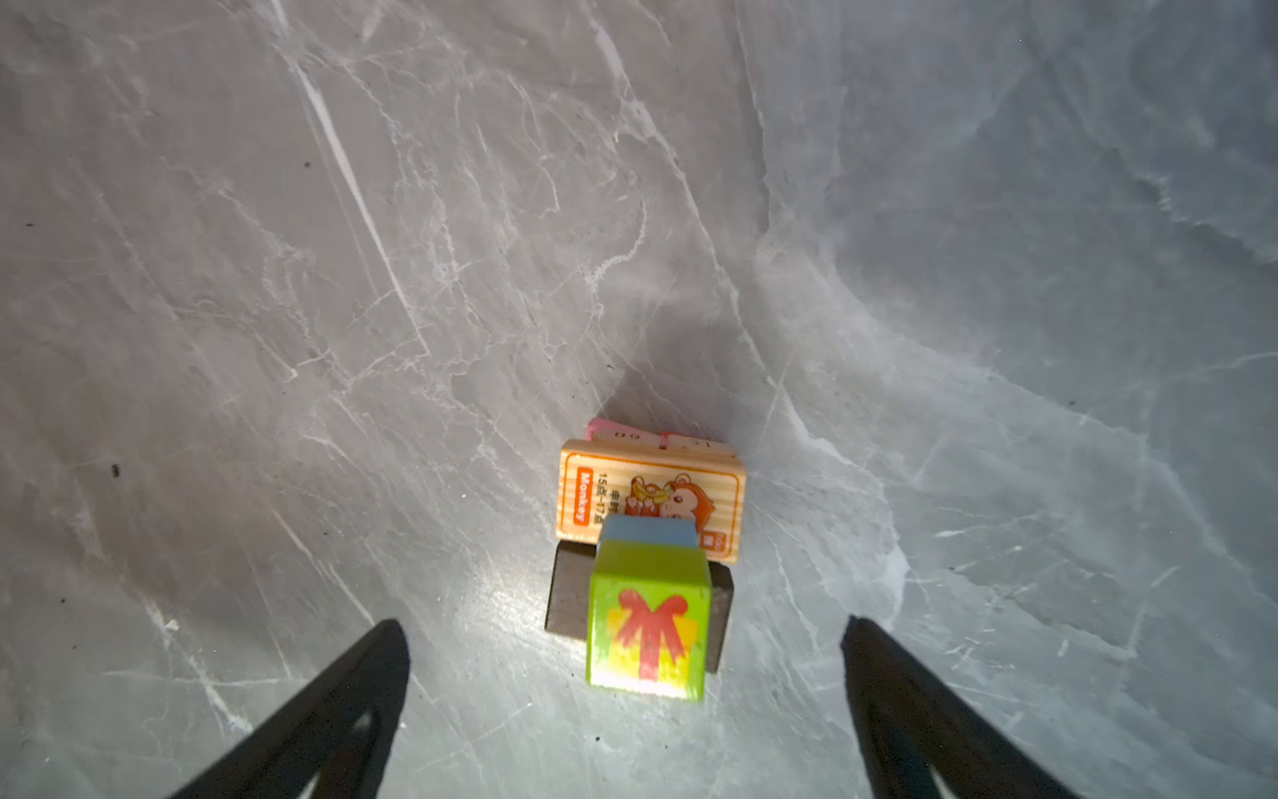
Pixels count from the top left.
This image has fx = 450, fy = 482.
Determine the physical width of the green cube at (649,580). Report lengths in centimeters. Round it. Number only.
3
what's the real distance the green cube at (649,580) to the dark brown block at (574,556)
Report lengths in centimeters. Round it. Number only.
5
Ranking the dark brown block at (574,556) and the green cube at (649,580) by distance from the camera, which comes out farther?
dark brown block
